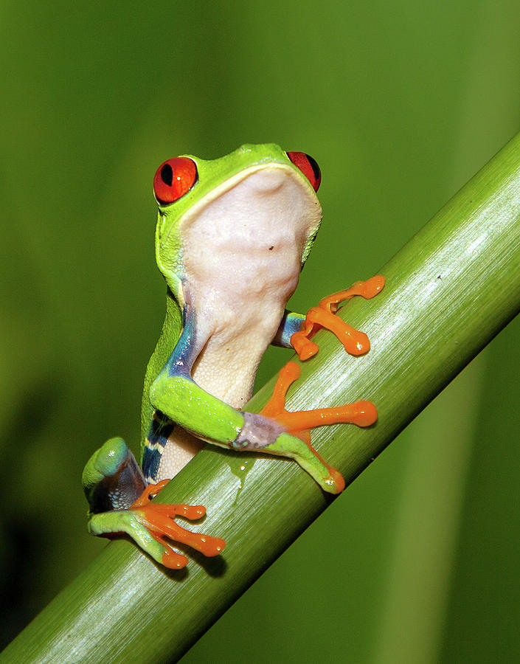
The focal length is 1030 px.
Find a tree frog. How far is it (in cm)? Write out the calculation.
Location: (224, 339)
Endpoints: (162, 563), (277, 147)
Apparent size = √((277 − 162)² + (563 − 147)²) = 432 px
Actual size ≈ 5.0 cm
Distance from the camera = focal length × actual size / apparent size = 1030 × 5.0 / 432 = 11.9 cm
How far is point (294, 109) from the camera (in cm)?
15.1
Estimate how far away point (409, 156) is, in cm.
14.1
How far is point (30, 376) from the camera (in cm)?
14.5
